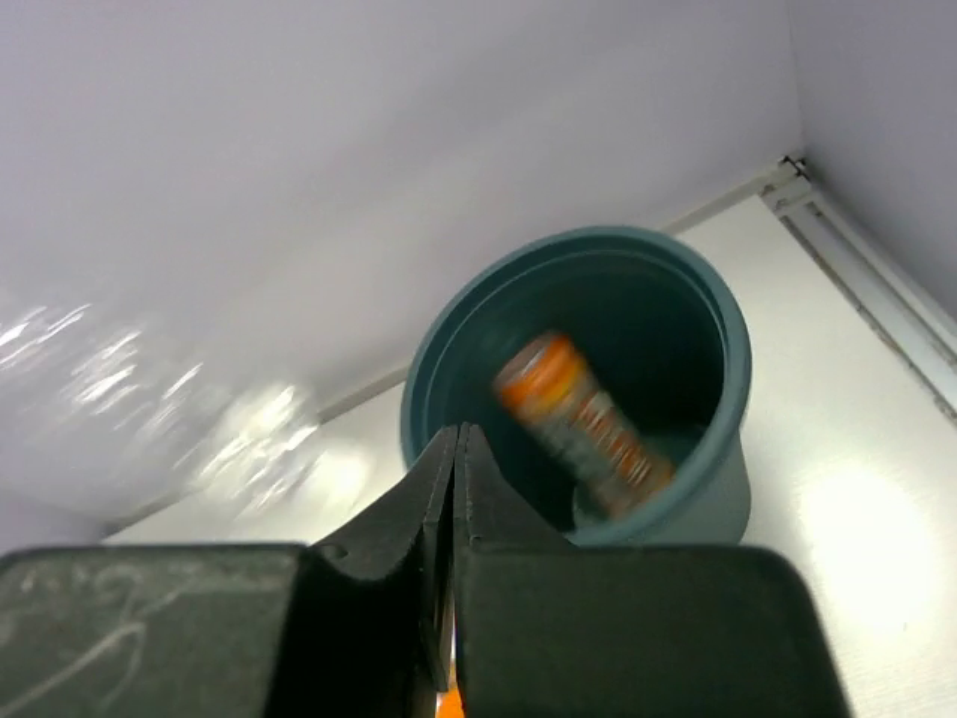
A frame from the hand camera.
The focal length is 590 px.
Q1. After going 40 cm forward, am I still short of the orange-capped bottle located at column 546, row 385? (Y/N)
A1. N

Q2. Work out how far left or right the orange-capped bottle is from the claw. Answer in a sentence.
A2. In the left-right direction, the orange-capped bottle is displaced from the claw by 5.3 cm right.

